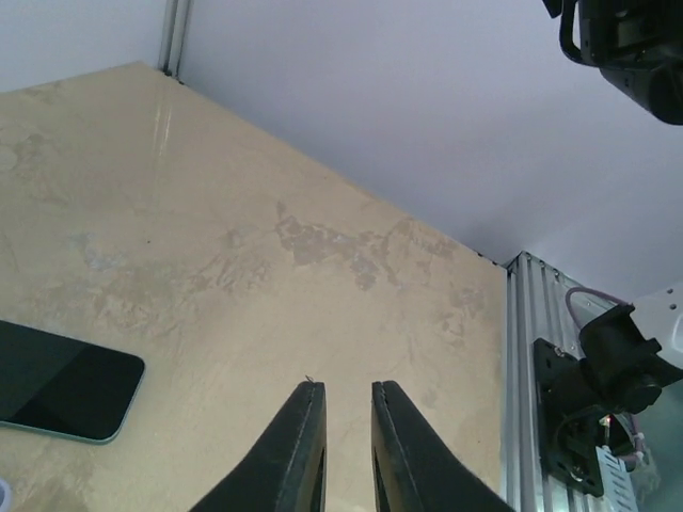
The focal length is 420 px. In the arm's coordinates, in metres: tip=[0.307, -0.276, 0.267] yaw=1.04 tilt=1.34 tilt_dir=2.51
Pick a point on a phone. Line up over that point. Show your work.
Phone: pixel (69, 388)
Spot straight below the gripper: below the picture
Gap right in the picture ≈ -0.121 m
Gap up in the picture ≈ 0.116 m
Picture right, in the arm's axes = (cos(yaw), sin(yaw)) = (cos(1.04), sin(1.04)) = (0.506, 0.862)
Picture up, in the arm's axes = (-sin(yaw), cos(yaw)) = (-0.862, 0.506)
Move = gap right × picture right + gap up × picture up = -0.121 × (0.506, 0.862) + 0.116 × (-0.862, 0.506) = (-0.161, -0.046) m
Target = tip + move = (0.307, -0.276) + (-0.161, -0.046) = (0.146, -0.322) m
Distance to move = √((-0.161)² + (-0.046)²) = 0.167 m
Lined up already (within 0.02 m)? 0.167 ≥ 0.02, so no
